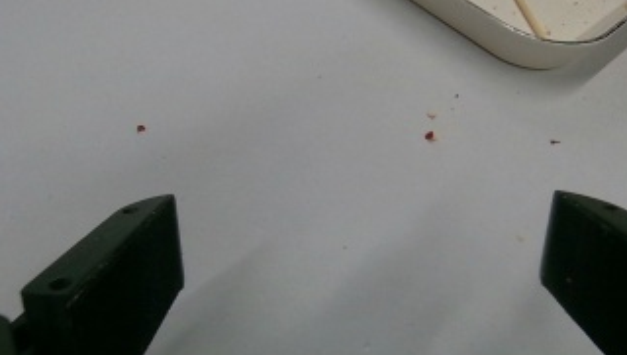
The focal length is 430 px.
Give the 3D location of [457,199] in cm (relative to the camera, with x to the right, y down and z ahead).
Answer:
(4.7, 0.7, 13.9)

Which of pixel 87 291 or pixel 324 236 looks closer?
pixel 87 291

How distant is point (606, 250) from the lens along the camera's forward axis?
7.5 cm

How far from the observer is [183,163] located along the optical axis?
0.141 metres

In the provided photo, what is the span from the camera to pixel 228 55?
0.563ft

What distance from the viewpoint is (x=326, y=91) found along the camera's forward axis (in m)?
0.163

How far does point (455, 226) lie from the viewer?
13.3 centimetres

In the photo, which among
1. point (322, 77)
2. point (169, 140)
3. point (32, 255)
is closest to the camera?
point (32, 255)

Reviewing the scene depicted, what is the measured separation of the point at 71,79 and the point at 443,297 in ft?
0.494

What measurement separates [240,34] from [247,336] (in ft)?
0.403

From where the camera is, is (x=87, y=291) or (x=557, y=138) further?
(x=557, y=138)

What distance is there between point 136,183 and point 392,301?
87 mm

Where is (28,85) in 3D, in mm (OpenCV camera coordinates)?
(-104, -34, 156)

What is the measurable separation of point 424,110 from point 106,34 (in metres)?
0.131

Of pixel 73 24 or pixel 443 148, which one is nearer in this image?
pixel 443 148

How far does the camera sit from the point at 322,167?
0.143 meters

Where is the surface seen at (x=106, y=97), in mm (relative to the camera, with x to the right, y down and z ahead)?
(-75, -29, 155)

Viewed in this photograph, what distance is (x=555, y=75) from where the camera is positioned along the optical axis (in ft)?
0.578

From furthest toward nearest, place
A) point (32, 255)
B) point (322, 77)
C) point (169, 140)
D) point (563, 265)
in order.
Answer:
1. point (322, 77)
2. point (169, 140)
3. point (32, 255)
4. point (563, 265)

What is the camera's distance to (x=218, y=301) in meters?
0.116

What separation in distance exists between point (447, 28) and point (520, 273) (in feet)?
0.375

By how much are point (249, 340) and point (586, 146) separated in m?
0.137

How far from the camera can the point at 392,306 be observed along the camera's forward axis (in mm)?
118
